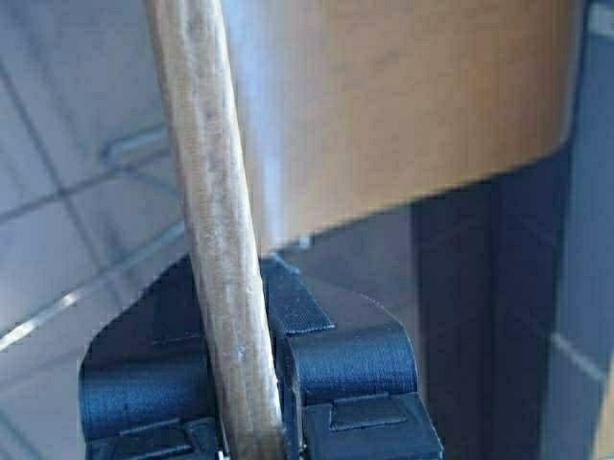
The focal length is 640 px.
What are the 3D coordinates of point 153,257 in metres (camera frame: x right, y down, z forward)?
(-0.229, 0.016, 0.946)

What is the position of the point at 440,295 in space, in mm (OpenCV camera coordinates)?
(268, 99, 1281)

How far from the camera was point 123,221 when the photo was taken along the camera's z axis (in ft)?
2.942

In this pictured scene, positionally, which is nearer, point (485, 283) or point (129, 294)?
point (129, 294)

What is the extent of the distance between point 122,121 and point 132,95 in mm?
37

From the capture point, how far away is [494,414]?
1.579 metres

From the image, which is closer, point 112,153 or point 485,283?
point 112,153

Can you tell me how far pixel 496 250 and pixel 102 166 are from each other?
0.775m

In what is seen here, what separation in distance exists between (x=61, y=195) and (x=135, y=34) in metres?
0.231

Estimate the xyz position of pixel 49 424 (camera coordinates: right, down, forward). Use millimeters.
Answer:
(-414, 286, 1021)

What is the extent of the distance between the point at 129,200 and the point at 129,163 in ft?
0.182

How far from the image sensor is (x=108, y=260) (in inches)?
36.01

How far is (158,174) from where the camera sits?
0.888 meters

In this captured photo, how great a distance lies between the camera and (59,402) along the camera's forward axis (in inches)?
39.67

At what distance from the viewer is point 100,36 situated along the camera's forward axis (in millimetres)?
769

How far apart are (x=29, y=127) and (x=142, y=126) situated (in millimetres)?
139

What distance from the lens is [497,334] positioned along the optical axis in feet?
4.579

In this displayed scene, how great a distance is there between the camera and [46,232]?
85.6cm

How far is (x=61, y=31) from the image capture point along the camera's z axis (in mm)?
748

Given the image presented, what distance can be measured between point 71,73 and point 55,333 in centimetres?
38.7
